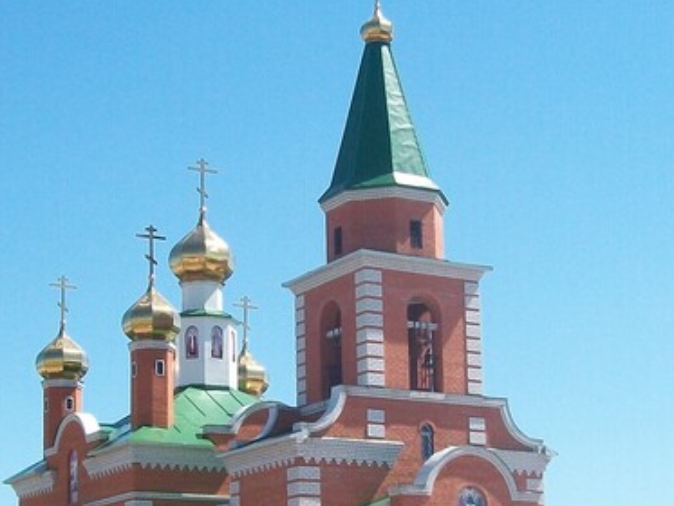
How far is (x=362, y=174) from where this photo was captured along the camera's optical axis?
37800mm

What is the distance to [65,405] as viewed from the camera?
160 ft

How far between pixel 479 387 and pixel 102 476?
1240 cm

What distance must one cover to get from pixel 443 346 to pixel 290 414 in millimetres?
4154

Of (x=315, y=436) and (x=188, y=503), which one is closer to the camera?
(x=315, y=436)

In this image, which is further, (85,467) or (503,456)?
(85,467)

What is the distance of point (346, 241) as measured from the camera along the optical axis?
37.8 meters

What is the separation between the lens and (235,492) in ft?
122

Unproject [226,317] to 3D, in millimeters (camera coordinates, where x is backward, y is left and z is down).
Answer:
(-46928, 3414, 1992)

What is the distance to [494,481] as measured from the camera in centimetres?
3534

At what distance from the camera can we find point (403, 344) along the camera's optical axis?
36.6 m

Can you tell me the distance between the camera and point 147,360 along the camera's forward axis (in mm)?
43159

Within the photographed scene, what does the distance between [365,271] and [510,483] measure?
6.06m

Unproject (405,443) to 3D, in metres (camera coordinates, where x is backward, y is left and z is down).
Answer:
(-35.80, -1.63, 4.52)

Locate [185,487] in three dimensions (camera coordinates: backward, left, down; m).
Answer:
(-42.37, 4.28, 6.60)

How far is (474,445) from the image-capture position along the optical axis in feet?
117

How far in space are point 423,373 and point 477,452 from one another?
2.96 m

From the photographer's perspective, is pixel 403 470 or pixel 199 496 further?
pixel 199 496

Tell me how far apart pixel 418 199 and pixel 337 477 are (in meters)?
7.36

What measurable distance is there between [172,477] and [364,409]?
899cm

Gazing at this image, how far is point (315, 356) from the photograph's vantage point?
38.2m
